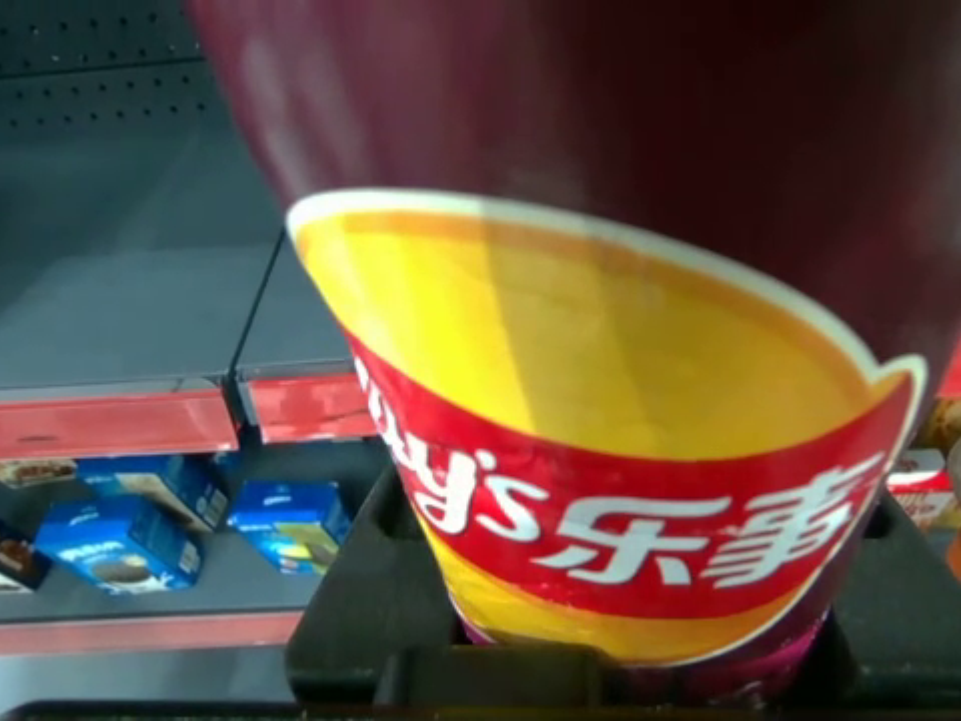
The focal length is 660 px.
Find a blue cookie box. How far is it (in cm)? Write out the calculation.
Location: (109, 531)
Endpoints: (61, 504), (191, 586)
Span in pixels = √((191 − 61)² + (586 − 504)²) = 154 px
True span ≈ 15.8 cm
Depth = focal length × true span / span in pixels = 660 × 15.8 / 154 = 67.7 cm
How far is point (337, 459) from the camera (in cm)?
79.1
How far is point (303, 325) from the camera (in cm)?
41.7
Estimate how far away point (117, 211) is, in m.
0.516
